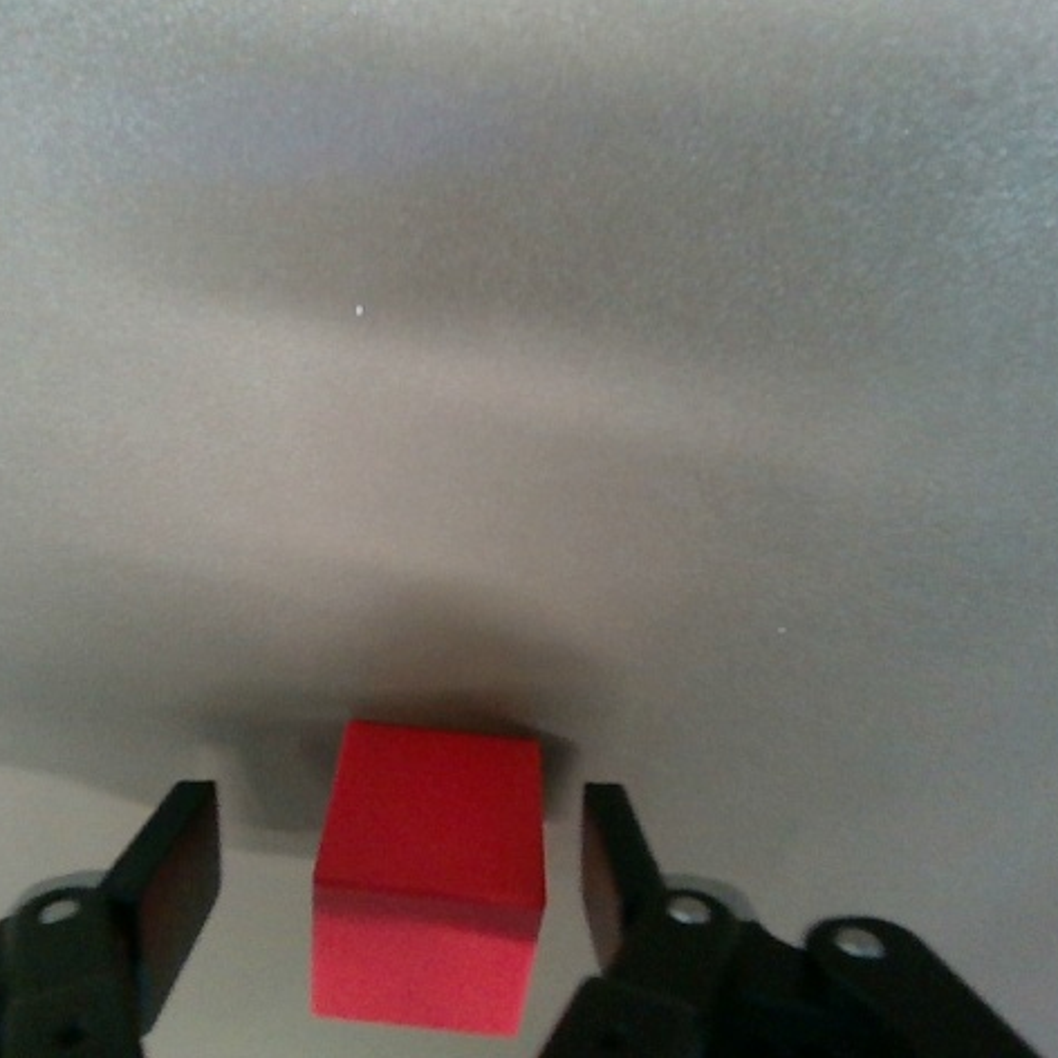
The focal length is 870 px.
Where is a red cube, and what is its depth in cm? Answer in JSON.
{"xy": [429, 884], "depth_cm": 12.3}
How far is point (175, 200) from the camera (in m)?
0.114
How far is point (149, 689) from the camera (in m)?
0.151
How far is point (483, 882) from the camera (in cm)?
12.4
